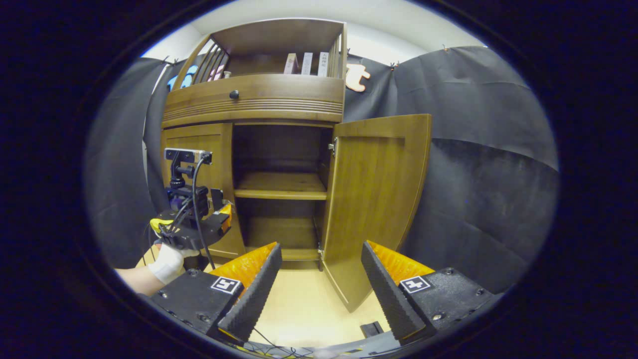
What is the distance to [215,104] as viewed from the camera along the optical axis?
31.0 centimetres

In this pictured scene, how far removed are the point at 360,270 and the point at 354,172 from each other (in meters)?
0.23

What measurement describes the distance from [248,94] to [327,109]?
0.22 meters

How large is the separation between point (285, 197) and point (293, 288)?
39.8 cm

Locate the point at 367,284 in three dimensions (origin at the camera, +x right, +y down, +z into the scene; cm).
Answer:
(9.4, 22.8, 24.3)

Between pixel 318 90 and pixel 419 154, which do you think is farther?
pixel 318 90

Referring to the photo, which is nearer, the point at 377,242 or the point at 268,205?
the point at 377,242

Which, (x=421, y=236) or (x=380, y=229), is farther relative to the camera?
(x=421, y=236)

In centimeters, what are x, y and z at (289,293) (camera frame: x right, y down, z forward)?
(-11.0, 45.1, 43.1)

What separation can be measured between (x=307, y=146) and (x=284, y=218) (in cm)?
44.9

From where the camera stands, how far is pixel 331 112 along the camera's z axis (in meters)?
0.38

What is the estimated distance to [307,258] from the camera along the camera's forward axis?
53.8 centimetres

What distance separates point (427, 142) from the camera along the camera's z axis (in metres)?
0.14

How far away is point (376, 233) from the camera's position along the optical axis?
23.3 cm

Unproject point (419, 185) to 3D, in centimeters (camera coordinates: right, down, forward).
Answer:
(11.1, 0.2, 15.1)

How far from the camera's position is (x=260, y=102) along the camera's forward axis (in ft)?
1.10

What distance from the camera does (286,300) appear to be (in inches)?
15.66

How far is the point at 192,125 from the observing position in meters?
0.32

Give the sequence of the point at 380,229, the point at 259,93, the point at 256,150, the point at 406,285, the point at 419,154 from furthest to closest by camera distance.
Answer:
1. the point at 256,150
2. the point at 259,93
3. the point at 380,229
4. the point at 419,154
5. the point at 406,285

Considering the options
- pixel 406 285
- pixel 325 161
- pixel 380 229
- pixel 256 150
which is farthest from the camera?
pixel 256 150

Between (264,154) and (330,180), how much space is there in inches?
18.19

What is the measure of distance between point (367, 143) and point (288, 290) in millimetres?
590

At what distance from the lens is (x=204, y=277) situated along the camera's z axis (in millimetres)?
61
